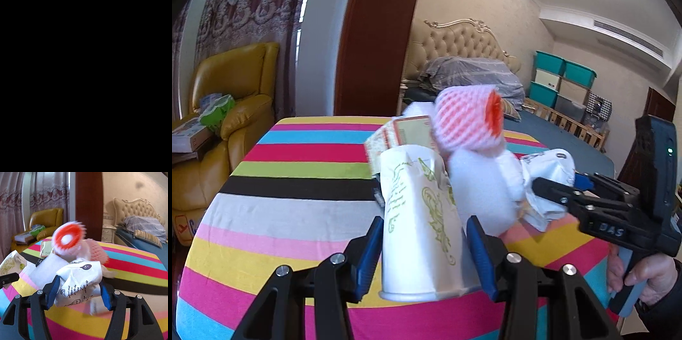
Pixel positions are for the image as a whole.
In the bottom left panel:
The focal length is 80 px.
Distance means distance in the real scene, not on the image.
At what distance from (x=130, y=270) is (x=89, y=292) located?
234 mm

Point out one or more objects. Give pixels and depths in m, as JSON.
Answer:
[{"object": "crumpled white bag", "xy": [79, 281], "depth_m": 0.089}]

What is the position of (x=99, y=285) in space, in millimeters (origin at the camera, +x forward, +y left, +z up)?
(96, -21, -38)

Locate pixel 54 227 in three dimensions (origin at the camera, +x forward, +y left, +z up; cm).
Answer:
(131.8, 52.4, 52.8)

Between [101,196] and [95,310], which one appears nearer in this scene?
[95,310]

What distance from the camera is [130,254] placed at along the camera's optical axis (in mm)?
356

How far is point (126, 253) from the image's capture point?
0.370m

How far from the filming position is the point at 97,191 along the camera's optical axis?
556mm

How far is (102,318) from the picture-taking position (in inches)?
4.95

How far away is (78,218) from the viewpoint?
0.708 m

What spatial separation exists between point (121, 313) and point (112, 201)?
2.108m

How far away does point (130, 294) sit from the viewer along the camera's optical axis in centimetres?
17.5

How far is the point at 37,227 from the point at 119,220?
1.790 m

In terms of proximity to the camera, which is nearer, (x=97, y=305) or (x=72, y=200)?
(x=97, y=305)

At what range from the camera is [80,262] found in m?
0.113

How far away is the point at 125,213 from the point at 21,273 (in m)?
2.098

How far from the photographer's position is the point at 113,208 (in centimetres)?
159.8

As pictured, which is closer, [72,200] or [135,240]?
[135,240]
